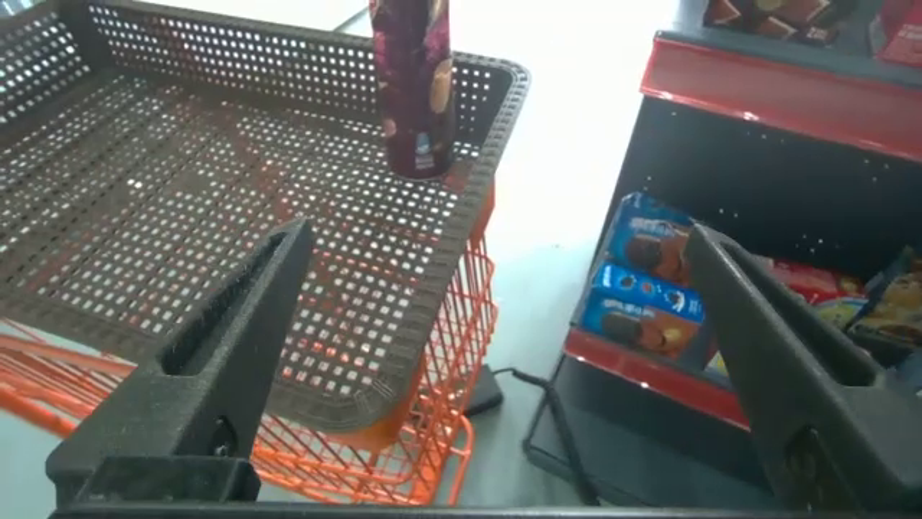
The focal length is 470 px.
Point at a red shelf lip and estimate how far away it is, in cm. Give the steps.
Location: (859, 113)
Edges: (780, 126), (794, 65)
Size in the image = sqrt((794 - 780)^2 + (126 - 65)^2) = 63 px
Actual size: about 4.2 cm
Depth = focal length * actual size / size in the image = 470 * 4.2 / 63 = 31.3 cm
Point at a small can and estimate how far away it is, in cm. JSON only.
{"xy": [398, 33], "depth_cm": 32.6}
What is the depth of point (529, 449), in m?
1.014
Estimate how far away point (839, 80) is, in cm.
32.3
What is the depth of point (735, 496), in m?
0.942
